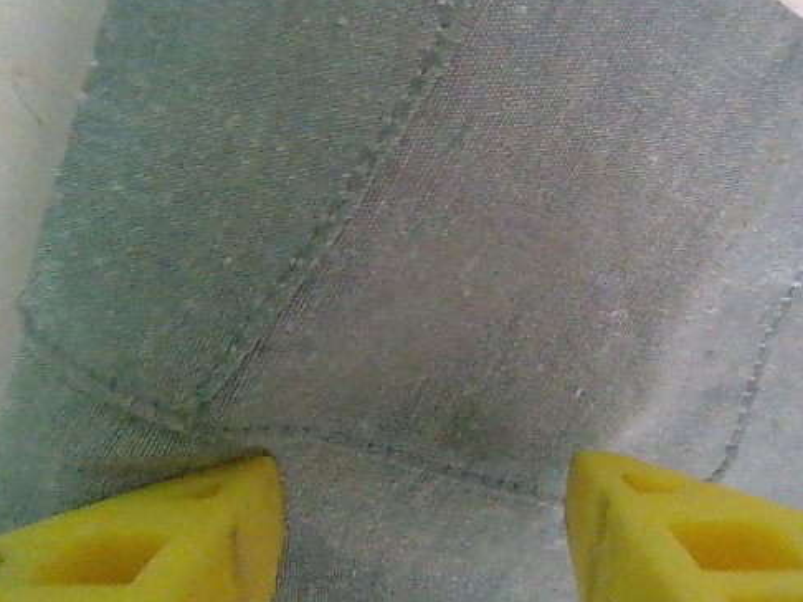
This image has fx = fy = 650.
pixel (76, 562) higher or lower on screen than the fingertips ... Lower.
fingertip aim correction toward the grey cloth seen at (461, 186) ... Right 0.8 centimetres, then up 3.1 centimetres.
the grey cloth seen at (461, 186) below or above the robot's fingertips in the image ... Above.
